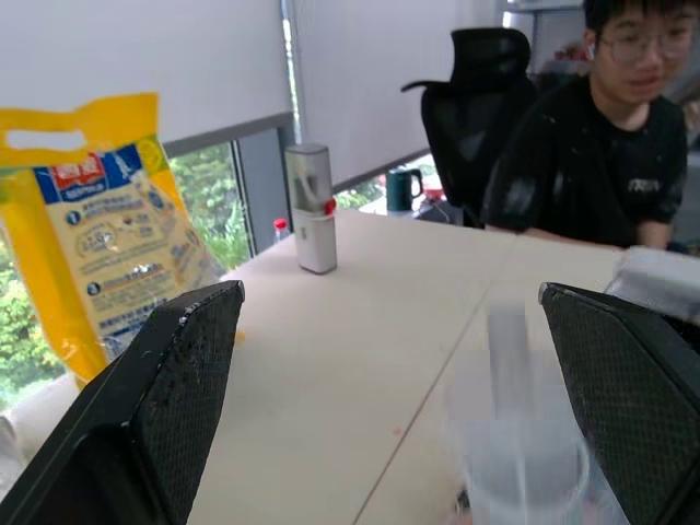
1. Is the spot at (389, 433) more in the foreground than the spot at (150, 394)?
no
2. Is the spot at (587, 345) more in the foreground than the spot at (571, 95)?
yes
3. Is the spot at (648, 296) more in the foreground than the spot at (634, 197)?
yes
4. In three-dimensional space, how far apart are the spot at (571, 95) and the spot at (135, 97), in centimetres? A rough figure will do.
85cm
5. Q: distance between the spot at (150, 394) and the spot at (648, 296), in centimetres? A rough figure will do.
17cm
